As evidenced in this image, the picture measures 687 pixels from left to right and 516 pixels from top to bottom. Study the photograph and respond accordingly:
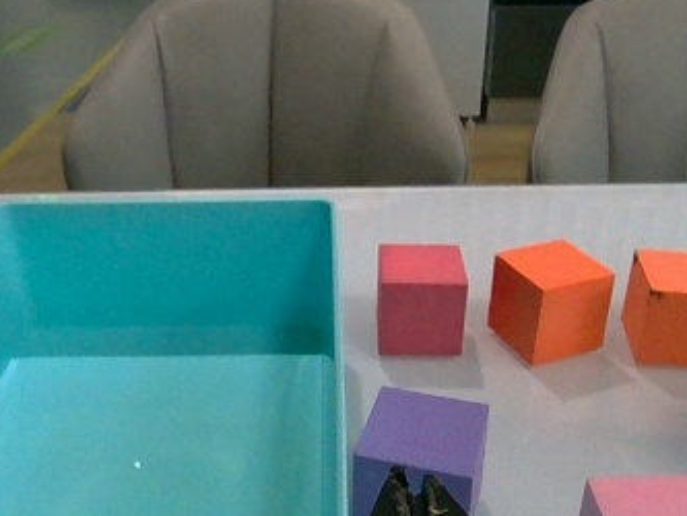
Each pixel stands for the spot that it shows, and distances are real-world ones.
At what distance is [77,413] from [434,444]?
0.802ft

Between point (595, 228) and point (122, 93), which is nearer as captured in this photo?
point (595, 228)

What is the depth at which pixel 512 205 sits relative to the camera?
819 mm

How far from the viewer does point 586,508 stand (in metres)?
0.377

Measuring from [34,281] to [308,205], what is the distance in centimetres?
20.7

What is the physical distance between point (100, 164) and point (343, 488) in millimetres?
744

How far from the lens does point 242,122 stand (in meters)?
1.039

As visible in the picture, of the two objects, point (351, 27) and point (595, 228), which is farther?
point (351, 27)

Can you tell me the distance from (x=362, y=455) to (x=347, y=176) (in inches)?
26.56

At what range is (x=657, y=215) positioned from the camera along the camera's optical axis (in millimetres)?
801

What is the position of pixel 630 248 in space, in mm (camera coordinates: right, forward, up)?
(253, 736, 8)

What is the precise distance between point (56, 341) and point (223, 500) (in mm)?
211

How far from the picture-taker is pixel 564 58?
98.7 cm

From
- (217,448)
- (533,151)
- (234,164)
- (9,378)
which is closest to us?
(217,448)

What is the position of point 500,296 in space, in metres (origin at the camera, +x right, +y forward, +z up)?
(0.110, 0.583, -0.027)

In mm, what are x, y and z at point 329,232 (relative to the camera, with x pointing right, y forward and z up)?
(-10, 556, 17)

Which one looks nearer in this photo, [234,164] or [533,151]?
[533,151]

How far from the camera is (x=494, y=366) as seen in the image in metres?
0.567

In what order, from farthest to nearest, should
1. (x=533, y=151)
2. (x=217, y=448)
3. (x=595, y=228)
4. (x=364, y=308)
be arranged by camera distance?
(x=533, y=151), (x=595, y=228), (x=364, y=308), (x=217, y=448)

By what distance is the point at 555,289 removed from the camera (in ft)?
1.766

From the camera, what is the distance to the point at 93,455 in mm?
482

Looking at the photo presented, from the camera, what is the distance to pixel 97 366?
56.2 centimetres

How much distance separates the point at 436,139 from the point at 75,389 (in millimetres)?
559
